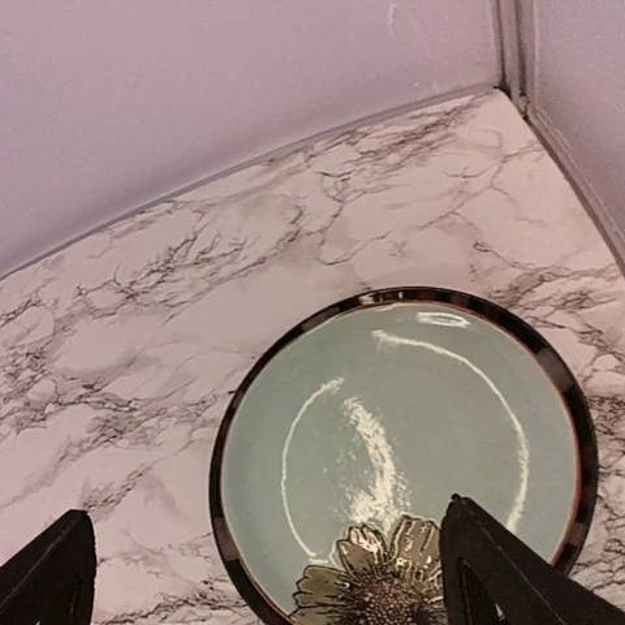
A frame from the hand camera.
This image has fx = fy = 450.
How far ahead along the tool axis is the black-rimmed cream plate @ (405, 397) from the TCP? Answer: 14.0 cm.
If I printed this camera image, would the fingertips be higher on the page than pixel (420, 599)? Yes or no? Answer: Yes.
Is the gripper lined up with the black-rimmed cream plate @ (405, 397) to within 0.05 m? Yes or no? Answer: no
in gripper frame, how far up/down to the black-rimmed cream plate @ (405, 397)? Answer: 6.8 cm down.
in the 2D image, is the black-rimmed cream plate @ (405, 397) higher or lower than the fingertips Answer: Higher.
